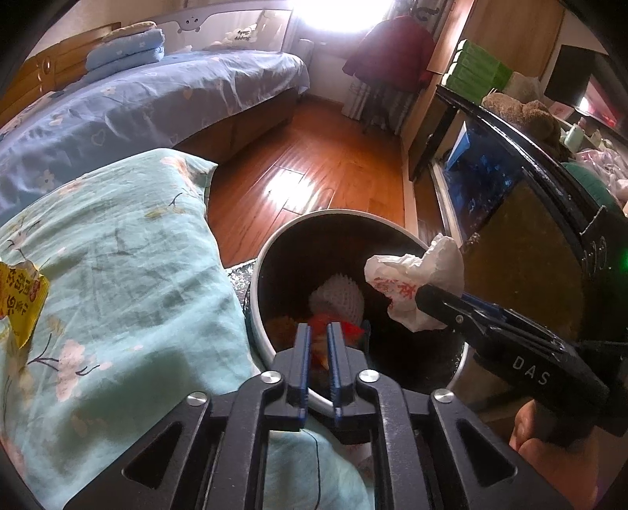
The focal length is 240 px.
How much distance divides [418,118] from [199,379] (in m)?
1.765

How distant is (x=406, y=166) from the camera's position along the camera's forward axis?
1.328m

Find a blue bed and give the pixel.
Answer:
(137, 102)

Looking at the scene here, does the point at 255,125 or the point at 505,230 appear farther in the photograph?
the point at 255,125

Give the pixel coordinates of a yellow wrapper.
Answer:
(20, 302)

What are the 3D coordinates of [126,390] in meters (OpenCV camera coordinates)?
(-0.097, 0.062, 0.082)

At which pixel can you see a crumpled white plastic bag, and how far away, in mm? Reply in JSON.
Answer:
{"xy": [412, 283], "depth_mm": 155}

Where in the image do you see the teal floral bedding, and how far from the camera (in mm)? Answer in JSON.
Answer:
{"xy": [118, 255], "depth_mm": 128}

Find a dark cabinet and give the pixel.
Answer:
[530, 235]

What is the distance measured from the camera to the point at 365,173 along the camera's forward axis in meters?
1.261

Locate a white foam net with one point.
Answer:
(338, 300)

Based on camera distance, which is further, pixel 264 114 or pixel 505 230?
pixel 264 114

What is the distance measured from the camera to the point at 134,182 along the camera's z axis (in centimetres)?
17.1

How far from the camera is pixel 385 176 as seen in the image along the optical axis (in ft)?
4.296

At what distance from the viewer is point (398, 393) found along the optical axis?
6.6 centimetres

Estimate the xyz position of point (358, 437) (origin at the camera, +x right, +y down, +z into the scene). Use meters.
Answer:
(0.027, 0.113, 0.133)

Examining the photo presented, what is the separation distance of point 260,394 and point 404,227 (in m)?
1.088

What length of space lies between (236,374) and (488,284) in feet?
1.430

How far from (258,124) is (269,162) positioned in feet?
0.707

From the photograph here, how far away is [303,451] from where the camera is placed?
0.312 feet

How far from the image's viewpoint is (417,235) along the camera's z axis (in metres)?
0.835

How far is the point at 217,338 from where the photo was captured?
0.116 metres

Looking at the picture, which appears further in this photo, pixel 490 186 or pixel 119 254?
pixel 490 186
